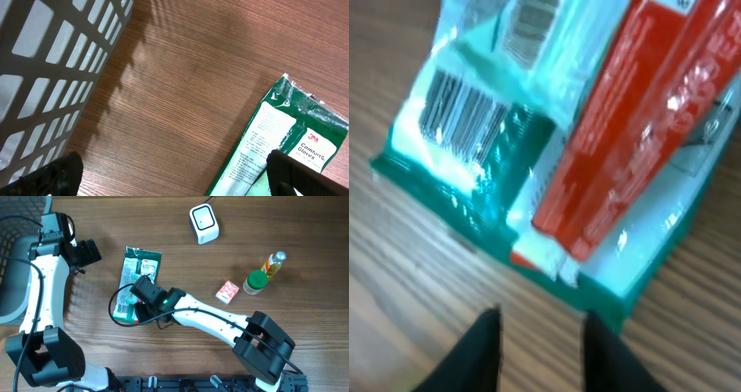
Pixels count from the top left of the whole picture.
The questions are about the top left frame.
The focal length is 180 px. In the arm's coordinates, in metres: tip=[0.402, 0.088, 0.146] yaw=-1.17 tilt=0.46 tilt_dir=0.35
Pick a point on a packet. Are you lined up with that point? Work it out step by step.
Packet: at (283, 142)
Going straight down, the gripper lands at: (171, 122)
Error right in the picture ~ 0.156 m
Error up in the picture ~ -0.025 m
Picture right, in the arm's axes = (cos(yaw), sin(yaw)) = (cos(-1.17), sin(-1.17)) = (0.390, -0.921)
Picture up, in the arm's axes = (-sin(yaw), cos(yaw)) = (0.921, 0.390)
Move = error right * picture right + error up * picture up = 0.156 * (0.390, -0.921) + (-0.025) * (0.921, 0.390) = (0.038, -0.153) m
Goal = tip + move = (0.402, 0.088) + (0.038, -0.153) = (0.440, -0.065) m
Length of the move = sqrt(0.038**2 + (-0.153)**2) = 0.158 m
Lined up (within 0.02 m)? 0.158 >= 0.02, so no
